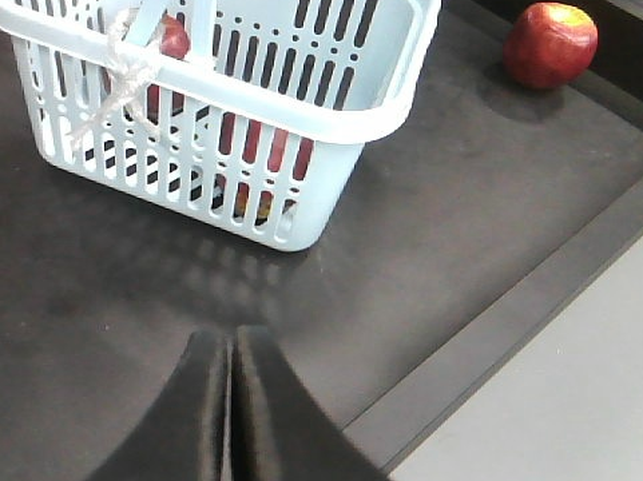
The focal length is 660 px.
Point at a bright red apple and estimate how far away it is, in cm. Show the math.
Pixel: (550, 46)
Edges: (550, 3), (550, 87)
Apparent size = 87 - 3 = 84 px
True size ≈ 7.5 cm
Depth = focal length × true size / apparent size = 660 × 7.5 / 84 = 58.9 cm
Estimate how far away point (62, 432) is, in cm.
36.6
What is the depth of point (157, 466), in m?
0.07
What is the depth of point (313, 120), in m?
0.34
